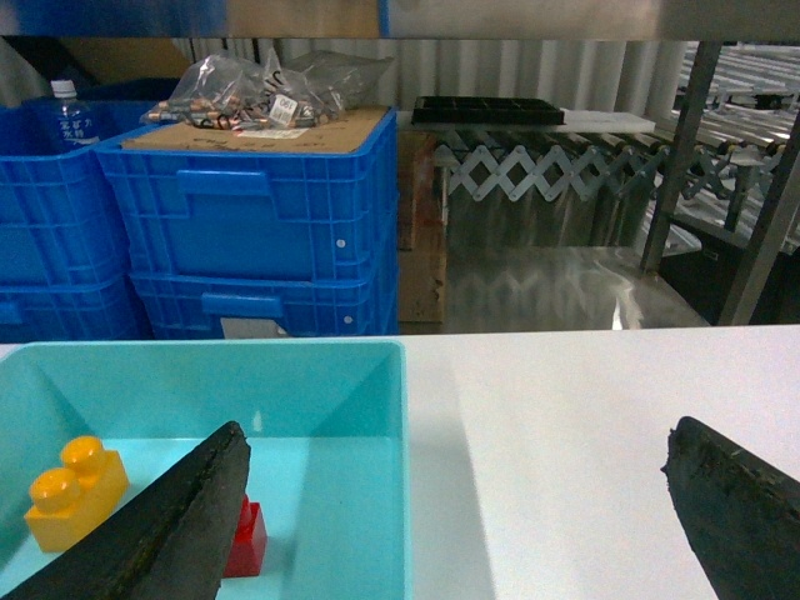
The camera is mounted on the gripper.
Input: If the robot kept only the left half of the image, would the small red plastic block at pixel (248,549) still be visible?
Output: Yes.
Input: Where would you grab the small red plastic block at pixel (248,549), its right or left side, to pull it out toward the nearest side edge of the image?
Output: Left.
